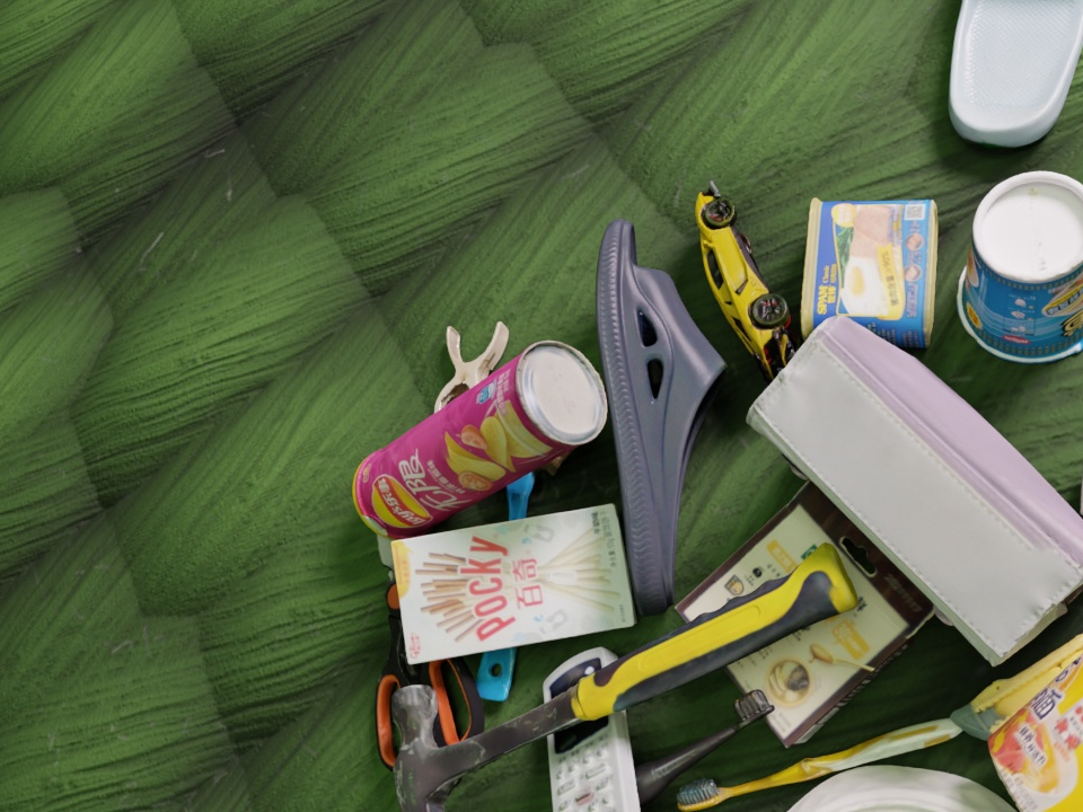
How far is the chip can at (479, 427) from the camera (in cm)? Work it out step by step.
Edges: (354, 506), (598, 372)
True span across the line of sight ≈ 18.7 cm
Apparent span = √((598 − 354)² + (506 − 372)²) = 278 px
Focal length ≈ 1040 px
Distance = focal length × true span / apparent span = 1040 × 18.7 / 278 = 70.0 cm
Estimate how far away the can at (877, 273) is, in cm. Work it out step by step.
Edges: (907, 199), (907, 349)
True span across the line of sight ≈ 10.1 cm
Apparent span = 349 − 199 = 150 px
Distance = focal length × true span / apparent span = 1040 × 10.1 / 150 = 70.0 cm
